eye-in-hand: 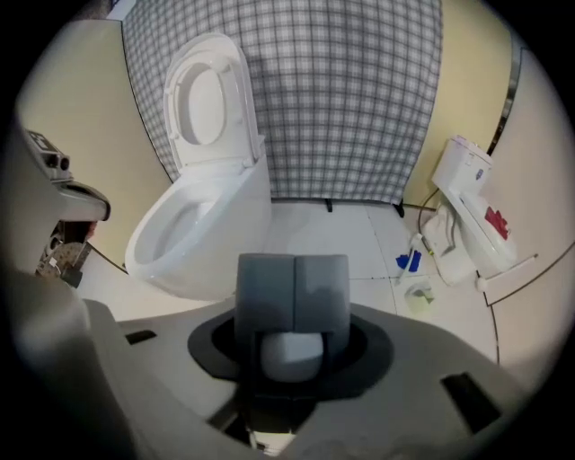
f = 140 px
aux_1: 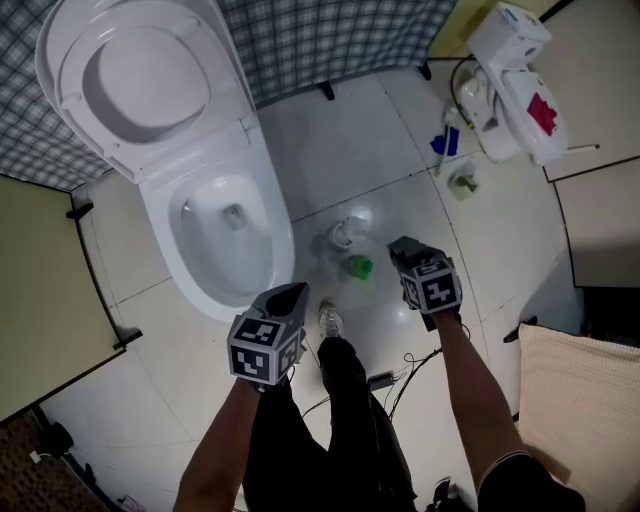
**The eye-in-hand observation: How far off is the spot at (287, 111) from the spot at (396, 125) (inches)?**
Somewhere around 22.2 inches.

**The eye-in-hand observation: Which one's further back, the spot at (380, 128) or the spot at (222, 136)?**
It's the spot at (380, 128).

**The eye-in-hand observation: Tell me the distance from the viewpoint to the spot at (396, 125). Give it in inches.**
18.9 inches or so.

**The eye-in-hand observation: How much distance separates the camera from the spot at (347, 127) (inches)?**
Its depth is about 21.7 inches.

